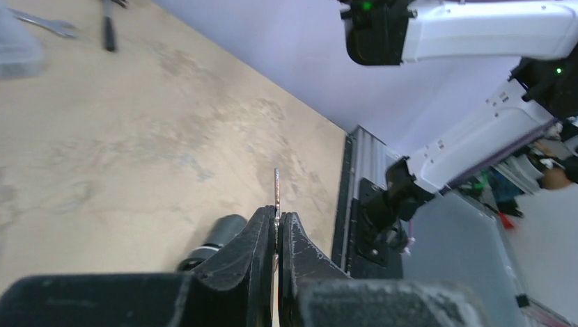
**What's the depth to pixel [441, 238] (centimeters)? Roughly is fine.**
71 cm, roughly.

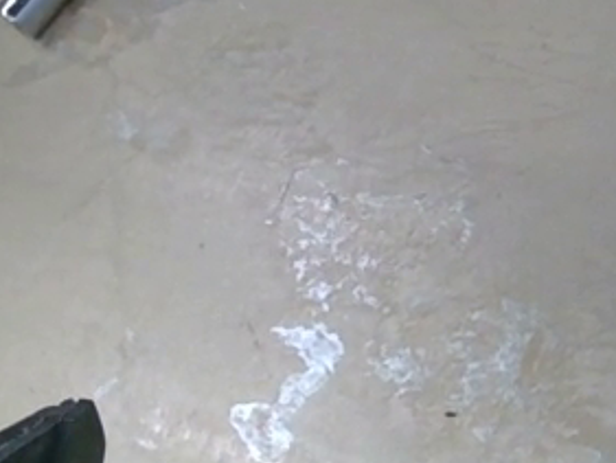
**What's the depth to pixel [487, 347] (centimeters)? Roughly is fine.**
36 cm, roughly.

